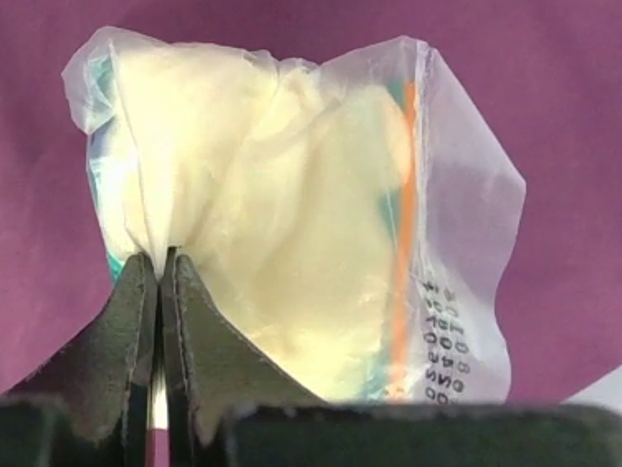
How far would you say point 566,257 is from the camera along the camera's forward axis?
0.931 feet

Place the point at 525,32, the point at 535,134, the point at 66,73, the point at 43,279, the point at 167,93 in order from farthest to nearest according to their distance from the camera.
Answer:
the point at 535,134, the point at 525,32, the point at 43,279, the point at 66,73, the point at 167,93

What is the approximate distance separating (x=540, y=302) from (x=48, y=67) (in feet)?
0.68

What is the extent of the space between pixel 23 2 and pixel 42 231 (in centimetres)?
6.3

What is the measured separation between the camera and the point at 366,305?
14.2 cm

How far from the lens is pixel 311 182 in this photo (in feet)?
0.47

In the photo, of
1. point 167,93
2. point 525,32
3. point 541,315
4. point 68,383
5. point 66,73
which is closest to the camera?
point 68,383

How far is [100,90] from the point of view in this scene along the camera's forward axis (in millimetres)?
138

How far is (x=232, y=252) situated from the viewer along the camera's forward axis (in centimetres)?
13.9

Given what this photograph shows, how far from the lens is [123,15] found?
0.16 m

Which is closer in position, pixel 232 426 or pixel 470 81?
pixel 232 426

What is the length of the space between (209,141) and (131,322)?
0.05 m

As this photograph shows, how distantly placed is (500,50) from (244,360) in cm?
15.4

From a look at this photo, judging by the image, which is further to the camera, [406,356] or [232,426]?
[406,356]

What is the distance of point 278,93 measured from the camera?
0.14m

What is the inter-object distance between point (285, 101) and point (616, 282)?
206 mm

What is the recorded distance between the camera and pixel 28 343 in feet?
0.67

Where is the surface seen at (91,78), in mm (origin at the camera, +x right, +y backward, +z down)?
(-45, -140, -32)

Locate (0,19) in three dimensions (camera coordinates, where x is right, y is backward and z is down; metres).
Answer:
(-0.070, -0.150, -0.049)

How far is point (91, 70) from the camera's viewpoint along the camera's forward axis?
0.14 meters

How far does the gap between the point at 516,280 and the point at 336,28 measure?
0.435ft

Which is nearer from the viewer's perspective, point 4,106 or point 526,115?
point 4,106

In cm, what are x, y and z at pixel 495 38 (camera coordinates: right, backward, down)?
(5.1, -21.2, -5.5)
